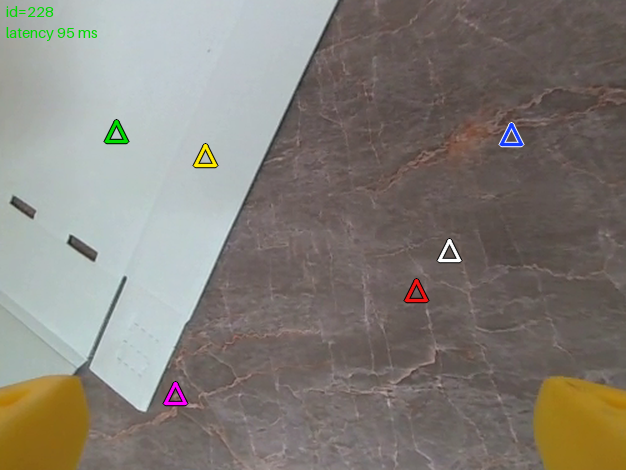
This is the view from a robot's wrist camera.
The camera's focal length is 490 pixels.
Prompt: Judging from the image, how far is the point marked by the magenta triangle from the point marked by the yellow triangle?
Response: Somewhere around 0.099 metres.

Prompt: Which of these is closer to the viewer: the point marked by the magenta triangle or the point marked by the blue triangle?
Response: Closer: the point marked by the blue triangle

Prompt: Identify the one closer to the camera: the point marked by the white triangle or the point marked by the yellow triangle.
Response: The point marked by the white triangle is in front.

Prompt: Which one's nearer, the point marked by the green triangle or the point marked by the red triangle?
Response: The closer one is the point marked by the red triangle.

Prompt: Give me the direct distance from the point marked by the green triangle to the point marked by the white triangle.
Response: approx 0.157 metres

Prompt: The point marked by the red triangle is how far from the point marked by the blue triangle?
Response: Best guess: 0.061 metres.

